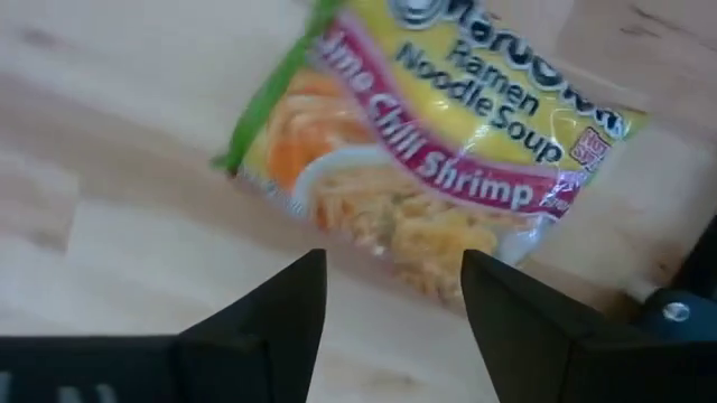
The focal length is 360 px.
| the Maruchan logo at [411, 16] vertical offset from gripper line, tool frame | 7.3 cm up |
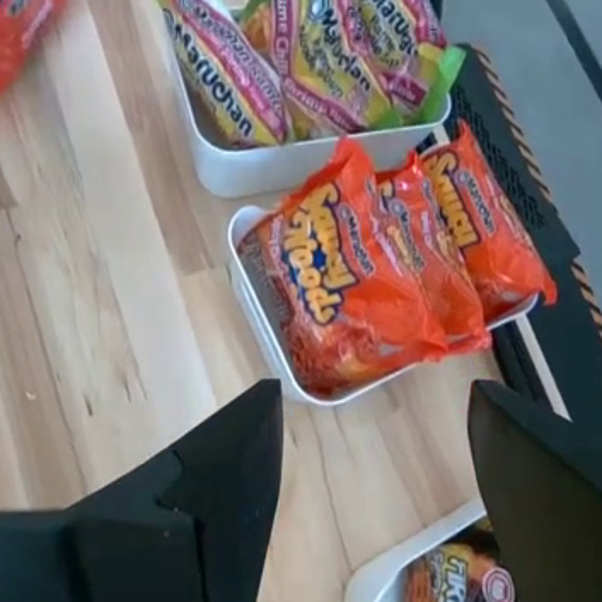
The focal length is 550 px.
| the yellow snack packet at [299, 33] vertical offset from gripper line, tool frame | 10.7 cm up |
